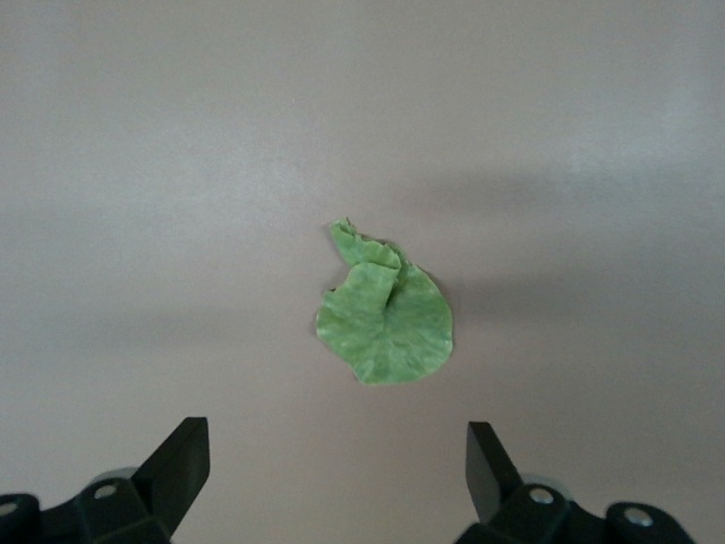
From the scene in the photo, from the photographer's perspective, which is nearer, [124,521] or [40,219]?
[124,521]

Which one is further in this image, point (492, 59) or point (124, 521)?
point (492, 59)

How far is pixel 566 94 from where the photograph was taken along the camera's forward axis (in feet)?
1.108

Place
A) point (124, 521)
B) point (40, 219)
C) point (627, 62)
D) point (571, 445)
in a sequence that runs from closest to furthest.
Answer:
point (124, 521), point (627, 62), point (40, 219), point (571, 445)

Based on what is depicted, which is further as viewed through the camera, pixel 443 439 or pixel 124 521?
pixel 443 439

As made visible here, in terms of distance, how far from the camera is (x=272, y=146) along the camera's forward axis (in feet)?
1.148

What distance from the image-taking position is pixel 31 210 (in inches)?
14.27

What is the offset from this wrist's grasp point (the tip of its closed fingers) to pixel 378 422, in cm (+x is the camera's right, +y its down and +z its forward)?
(2.2, 6.8, 22.8)

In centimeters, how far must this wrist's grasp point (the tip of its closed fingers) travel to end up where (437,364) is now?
22.6

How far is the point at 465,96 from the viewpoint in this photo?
0.340 m

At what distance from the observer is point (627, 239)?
0.357 metres

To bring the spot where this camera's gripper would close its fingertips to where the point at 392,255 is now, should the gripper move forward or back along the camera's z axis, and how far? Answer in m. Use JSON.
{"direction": "forward", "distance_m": 0.189}

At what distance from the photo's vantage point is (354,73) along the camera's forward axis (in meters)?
0.338

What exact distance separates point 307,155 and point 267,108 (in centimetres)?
4.8

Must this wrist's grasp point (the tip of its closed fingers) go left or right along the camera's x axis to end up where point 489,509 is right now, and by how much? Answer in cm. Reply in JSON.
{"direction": "right", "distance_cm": 4.5}

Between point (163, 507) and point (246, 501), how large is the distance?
1.090 feet

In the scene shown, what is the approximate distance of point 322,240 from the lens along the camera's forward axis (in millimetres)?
364

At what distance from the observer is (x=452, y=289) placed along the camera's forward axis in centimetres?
36.9

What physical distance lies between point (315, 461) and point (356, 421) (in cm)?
5.6

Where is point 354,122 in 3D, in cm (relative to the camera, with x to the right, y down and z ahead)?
(-0.9, -12.1, 34.5)

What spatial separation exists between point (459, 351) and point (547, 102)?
0.213m

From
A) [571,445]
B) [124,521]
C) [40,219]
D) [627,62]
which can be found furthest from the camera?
[571,445]

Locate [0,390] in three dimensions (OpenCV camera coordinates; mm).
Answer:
(-330, 102, 393)

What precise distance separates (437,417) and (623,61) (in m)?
0.324

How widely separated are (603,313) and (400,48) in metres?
0.272

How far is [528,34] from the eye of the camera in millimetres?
330

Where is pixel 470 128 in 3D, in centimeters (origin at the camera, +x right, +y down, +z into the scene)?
(8.2, -11.6, 34.4)
